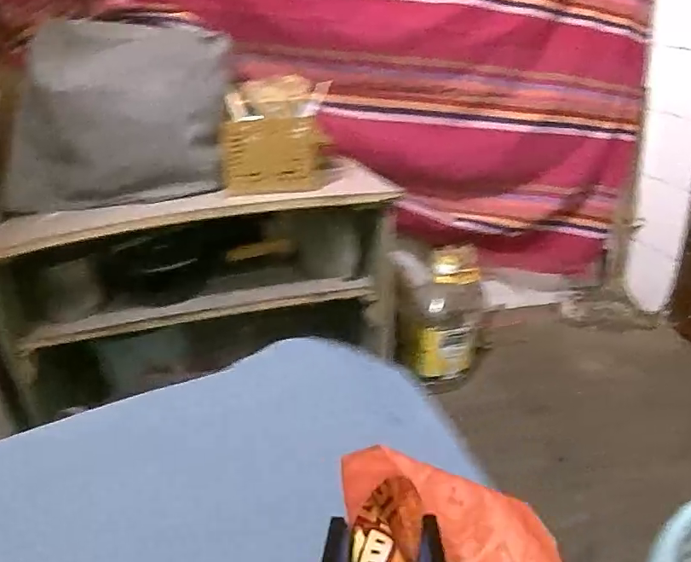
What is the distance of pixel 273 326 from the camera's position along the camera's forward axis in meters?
1.219

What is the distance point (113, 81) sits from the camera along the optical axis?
0.803 meters

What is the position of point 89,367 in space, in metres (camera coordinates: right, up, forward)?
(-0.595, -0.173, 1.103)

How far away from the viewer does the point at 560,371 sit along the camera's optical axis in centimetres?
136.2

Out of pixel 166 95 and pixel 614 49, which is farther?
pixel 614 49

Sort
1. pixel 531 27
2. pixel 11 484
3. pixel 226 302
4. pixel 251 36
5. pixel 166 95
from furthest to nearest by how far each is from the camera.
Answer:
pixel 531 27
pixel 251 36
pixel 226 302
pixel 166 95
pixel 11 484

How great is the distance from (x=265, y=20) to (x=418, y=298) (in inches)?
29.81

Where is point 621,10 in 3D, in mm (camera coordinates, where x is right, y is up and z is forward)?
(779, 857, 1261)

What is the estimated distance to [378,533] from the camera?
4.10 inches

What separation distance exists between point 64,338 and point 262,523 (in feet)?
2.438

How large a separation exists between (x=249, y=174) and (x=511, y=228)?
0.869 meters

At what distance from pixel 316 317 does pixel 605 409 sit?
77.2 cm

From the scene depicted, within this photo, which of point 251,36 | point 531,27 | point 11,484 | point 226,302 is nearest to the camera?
point 11,484

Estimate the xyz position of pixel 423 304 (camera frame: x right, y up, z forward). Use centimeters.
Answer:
(18.5, -5.3, 125.0)

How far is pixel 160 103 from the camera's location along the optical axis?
82.9 cm

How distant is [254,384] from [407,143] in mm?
975

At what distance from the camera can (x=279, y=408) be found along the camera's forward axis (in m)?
0.423

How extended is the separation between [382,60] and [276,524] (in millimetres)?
1132

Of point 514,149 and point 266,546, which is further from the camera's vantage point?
point 514,149

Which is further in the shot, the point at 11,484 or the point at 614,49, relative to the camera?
the point at 614,49

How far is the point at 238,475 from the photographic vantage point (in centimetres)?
35.2

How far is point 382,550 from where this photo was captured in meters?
0.100

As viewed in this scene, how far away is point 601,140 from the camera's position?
4.707ft
